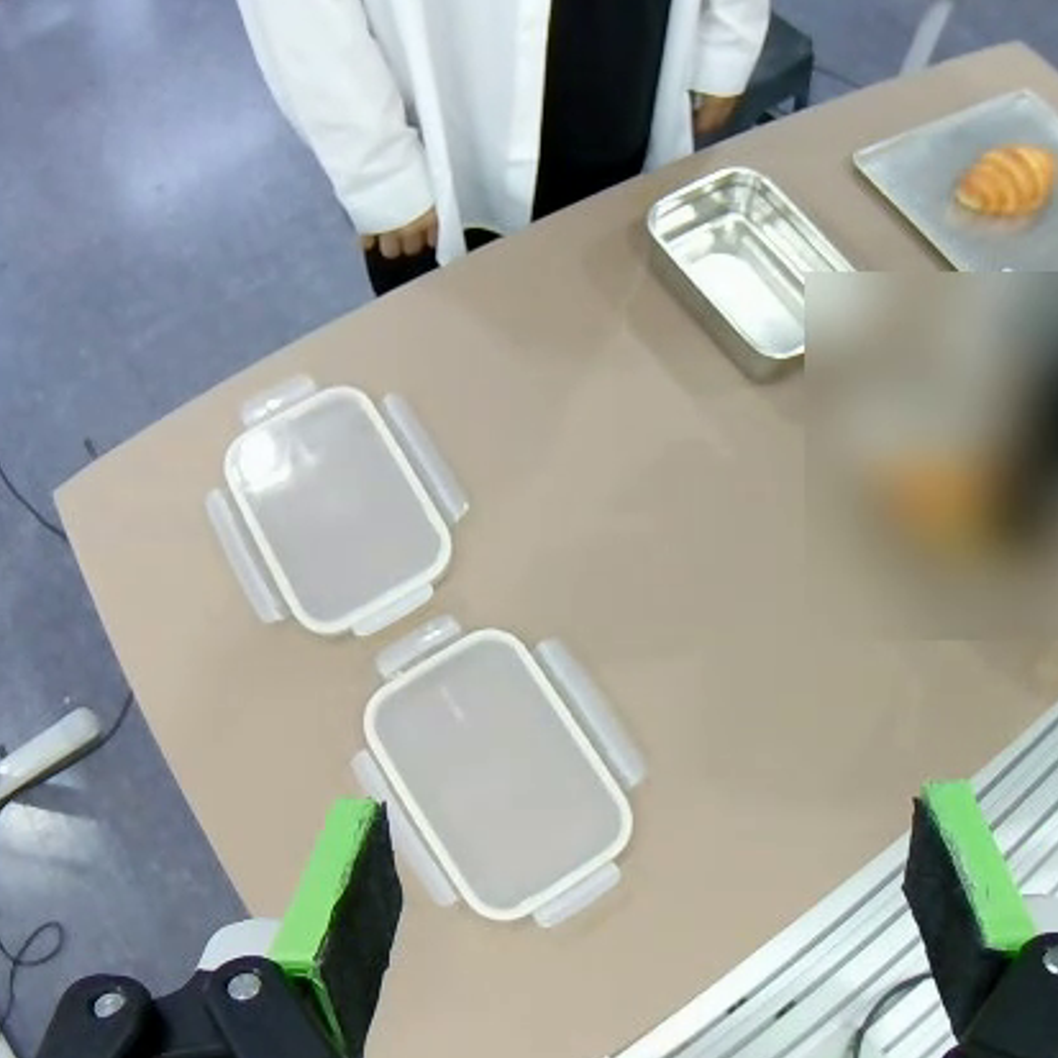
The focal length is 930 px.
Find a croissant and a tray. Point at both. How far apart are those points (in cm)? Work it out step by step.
Croissant: pixel (1008, 183), depth: about 84.0 cm
Tray: pixel (736, 247), depth: about 81.1 cm
Gap across the image: about 29.8 cm
Depth gap = 84.0 - 81.1 = 2.9 cm
Total distance = sqrt(gap across the image^2 + depth gap^2) = sqrt(29.8^2 + 2.9^2) = 29.9 cm
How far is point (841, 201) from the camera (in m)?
0.85
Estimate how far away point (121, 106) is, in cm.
190.5
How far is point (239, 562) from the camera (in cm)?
65.5
